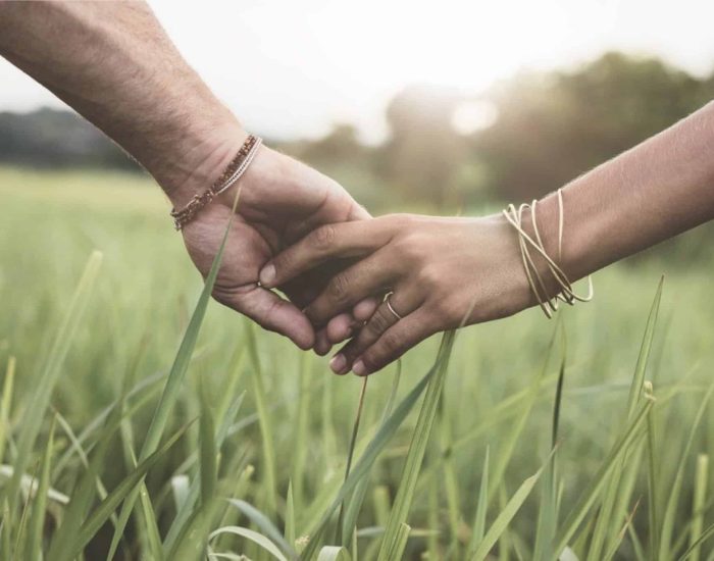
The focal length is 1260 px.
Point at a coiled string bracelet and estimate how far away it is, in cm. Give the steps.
Location: (550, 262)
Endpoints: (522, 204), (557, 309)
Apparent size = √((557 - 522)² + (309 - 204)²) = 111 px
True size ≈ 7.0 cm
Distance = focal length × true size / apparent size = 1260 × 7.0 / 111 = 79.5 cm
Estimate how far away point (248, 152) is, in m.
0.840
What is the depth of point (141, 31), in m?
0.781
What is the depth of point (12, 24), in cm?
72.3
